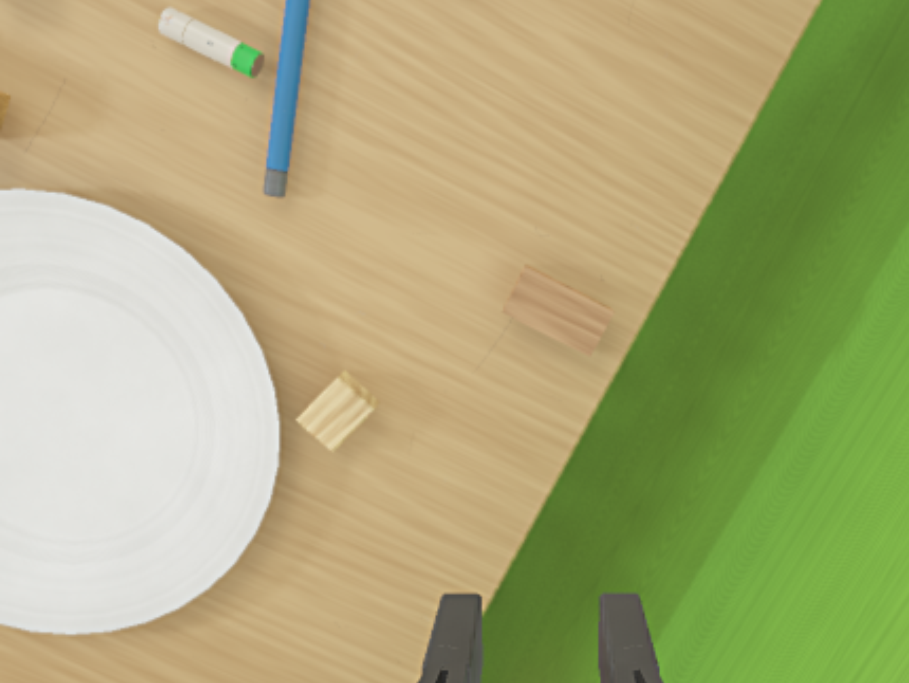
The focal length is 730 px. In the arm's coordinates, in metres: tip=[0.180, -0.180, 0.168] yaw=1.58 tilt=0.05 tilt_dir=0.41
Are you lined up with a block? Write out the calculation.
Block: at (559, 309)
Where the gripper would land: (531, 373)
Gap right in the picture ≈ 0.015 m
Gap up in the picture ≈ 0.040 m
Picture right, in the arm's axes = (cos(yaw), sin(yaw)) = (cos(1.58), sin(1.58)) = (-0.009, 1.000)
Picture up, in the arm's axes = (-sin(yaw), cos(yaw)) = (-1.000, -0.009)
Move = gap right × picture right + gap up × picture up = 0.015 × (-0.009, 1.000) + 0.040 × (-1.000, -0.009) = (-0.040, 0.015) m
Goal = tip + move = (0.180, -0.180) + (-0.040, 0.015) = (0.140, -0.165) m
Distance to move = √((-0.040)² + 0.015²) = 0.043 m
Lined up (within 0.02 m)? 0.043 ≥ 0.02, so no
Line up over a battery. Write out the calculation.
Battery: at (210, 43)
Where the gripper would land: (531, 373)
Gap right in the picture ≈ -0.162 m
Gap up in the picture ≈ 0.177 m
Picture right, in the arm's axes = (cos(yaw), sin(yaw)) = (cos(1.58), sin(1.58)) = (-0.009, 1.000)
Picture up, in the arm's axes = (-sin(yaw), cos(yaw)) = (-1.000, -0.009)
Move = gap right × picture right + gap up × picture up = -0.162 × (-0.009, 1.000) + 0.177 × (-1.000, -0.009) = (-0.176, -0.164) m
Goal = tip + move = (0.180, -0.180) + (-0.176, -0.164) = (0.004, -0.344) m
Distance to move = √((-0.176)² + (-0.164)²) = 0.241 m
Lined up before moving (within 0.02 m)? 0.241 ≥ 0.02, so no
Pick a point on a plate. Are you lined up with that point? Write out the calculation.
Plate: at (121, 419)
Where the gripper would land: (531, 373)
Gap right in the picture ≈ -0.234 m
Gap up in the picture ≈ -0.025 m
Picture right, in the arm's axes = (cos(yaw), sin(yaw)) = (cos(1.58), sin(1.58)) = (-0.009, 1.000)
Picture up, in the arm's axes = (-sin(yaw), cos(yaw)) = (-1.000, -0.009)
Move = gap right × picture right + gap up × picture up = -0.234 × (-0.009, 1.000) + (-0.025) × (-1.000, -0.009) = (0.027, -0.234) m
Goal = tip + move = (0.180, -0.180) + (0.027, -0.234) = (0.207, -0.414) m
Distance to move = √(0.027² + (-0.234)²) = 0.236 m
Lined up (within 0.02 m)? 0.236 ≥ 0.02, so no
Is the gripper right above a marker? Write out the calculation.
Marker: at (290, 64)
Where the gripper would land: (531, 373)
Gap right in the picture ≈ -0.123 m
Gap up in the picture ≈ 0.167 m
Picture right, in the arm's axes = (cos(yaw), sin(yaw)) = (cos(1.58), sin(1.58)) = (-0.009, 1.000)
Picture up, in the arm's axes = (-sin(yaw), cos(yaw)) = (-1.000, -0.009)
Move = gap right × picture right + gap up × picture up = -0.123 × (-0.009, 1.000) + 0.167 × (-1.000, -0.009) = (-0.166, -0.125) m
Goal = tip + move = (0.180, -0.180) + (-0.166, -0.125) = (0.014, -0.305) m
Distance to move = √((-0.166)² + (-0.125)²) = 0.208 m
Lined up (within 0.02 m)? 0.208 ≥ 0.02, so no
